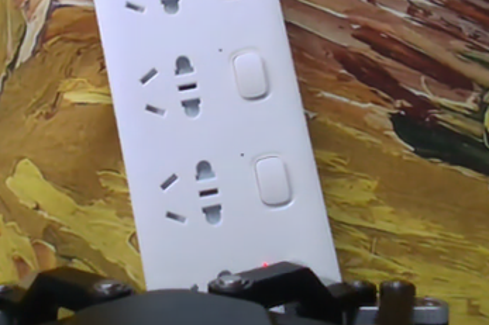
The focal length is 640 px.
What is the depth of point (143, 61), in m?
0.24
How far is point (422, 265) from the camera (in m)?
0.27
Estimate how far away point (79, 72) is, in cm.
27.3
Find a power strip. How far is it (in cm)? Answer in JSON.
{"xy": [221, 169], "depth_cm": 24.2}
